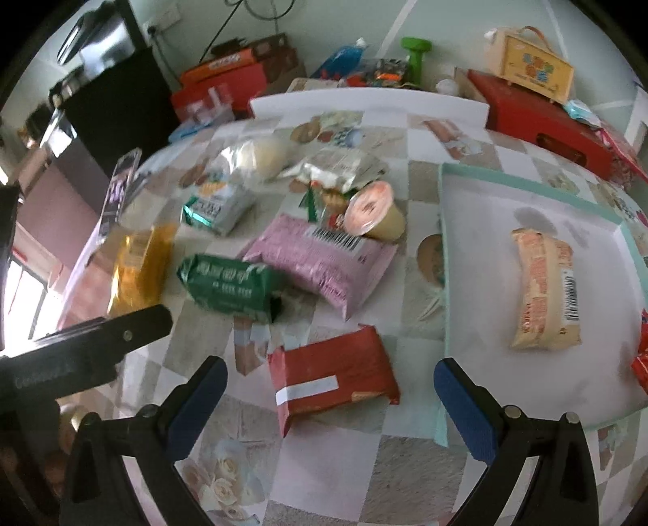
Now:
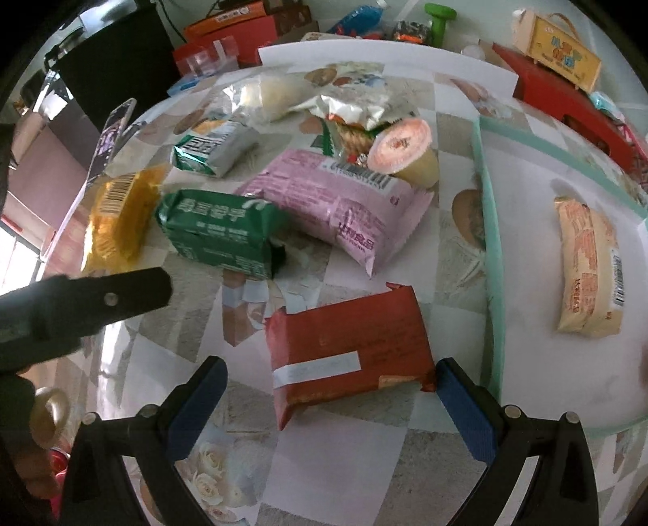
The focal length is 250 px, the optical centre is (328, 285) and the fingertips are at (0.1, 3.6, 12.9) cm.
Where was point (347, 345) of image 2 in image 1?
[327, 371]
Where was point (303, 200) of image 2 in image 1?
[292, 263]
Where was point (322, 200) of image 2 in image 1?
[306, 263]
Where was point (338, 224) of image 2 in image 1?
[319, 281]
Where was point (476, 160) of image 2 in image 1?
[440, 206]
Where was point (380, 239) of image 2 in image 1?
[350, 292]
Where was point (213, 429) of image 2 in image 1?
[229, 440]
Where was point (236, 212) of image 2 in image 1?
[242, 275]
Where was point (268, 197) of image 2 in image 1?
[265, 260]
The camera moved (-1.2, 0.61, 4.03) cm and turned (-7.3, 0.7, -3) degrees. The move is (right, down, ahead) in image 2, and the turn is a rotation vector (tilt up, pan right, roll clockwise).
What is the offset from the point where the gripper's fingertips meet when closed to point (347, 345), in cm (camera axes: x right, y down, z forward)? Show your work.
Match in image 1: (327, 371)
Lens distortion: small
Corrected for the turn = (327, 371) rotated by (7.3, -0.7, 3) degrees = (320, 336)
Parallax in x = 320 - 347 = -27 px
Pixels from centre = 320 - 328 = -8 px
Depth = (focal length × move right - pixels from centre × move ahead) / parallax = (250 × (-1.2) - (-8) × 4.03) / (-27) = (-300 - (-32.24)) / (-27) = -267.76 / (-27) = 9.9 cm
Right of the camera = (x - centre x) × depth / focal length = (347 - 328) × 9.9 / 250 = 0.8 cm
Down from the camera = (y - centre y) × depth / focal length = (345 - 285) × 9.9 / 250 = 2.4 cm
From the fingertips = (right, down, depth) - fingertips = (0.8, 2.4, 9.9) - (0.1, 3.6, 12.9) = (0.7, -1.2, -3.0) cm
Between the fingers? no
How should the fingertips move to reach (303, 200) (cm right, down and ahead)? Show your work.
Match in image 1: (292, 263)
Lens distortion: too large to triangulate
Depth by eye ≈ 12.0 cm
Right of the camera ≈ -1.3 cm
Down from the camera ≈ -4.3 cm
From the fingertips = (right, down, depth) - fingertips = (-1.3, -4.3, 12.0) - (0.1, 3.6, 12.9) = (-1.4, -7.9, -0.9) cm
Between the fingers? no
